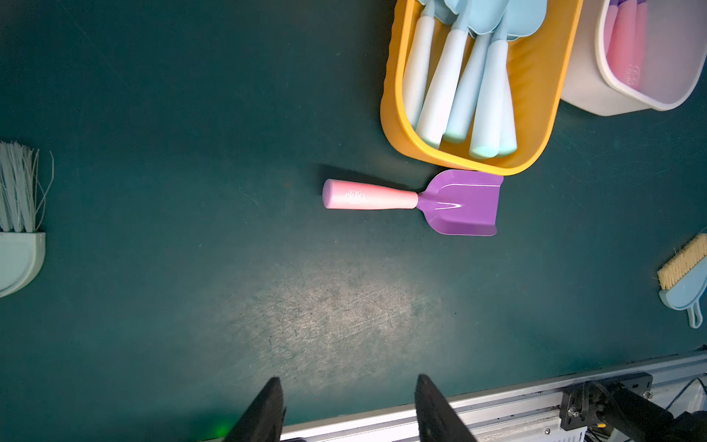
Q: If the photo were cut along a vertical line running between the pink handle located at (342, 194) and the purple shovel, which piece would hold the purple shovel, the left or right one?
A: right
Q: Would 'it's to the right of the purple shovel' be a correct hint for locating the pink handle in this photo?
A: no
